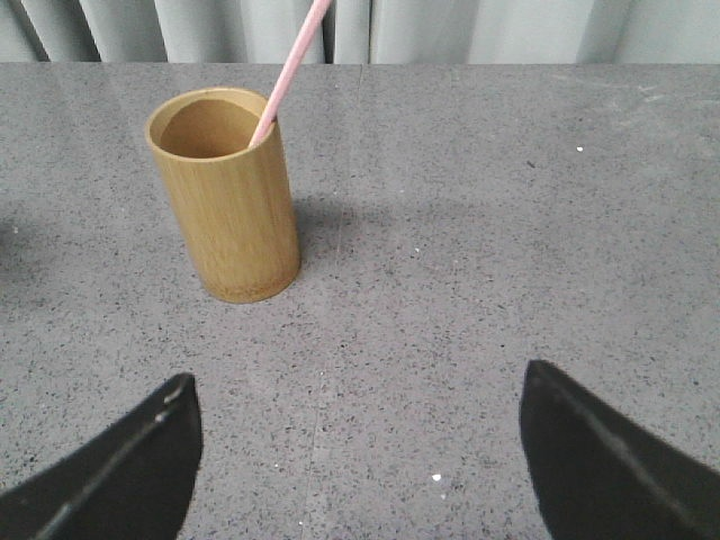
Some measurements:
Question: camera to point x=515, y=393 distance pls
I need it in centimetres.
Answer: 34.8

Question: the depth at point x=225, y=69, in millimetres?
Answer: 643

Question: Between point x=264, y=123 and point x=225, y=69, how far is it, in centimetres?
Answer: 35.6

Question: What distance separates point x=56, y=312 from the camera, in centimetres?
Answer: 40.1

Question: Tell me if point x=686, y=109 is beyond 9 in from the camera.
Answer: yep

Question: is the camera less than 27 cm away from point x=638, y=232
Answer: nope

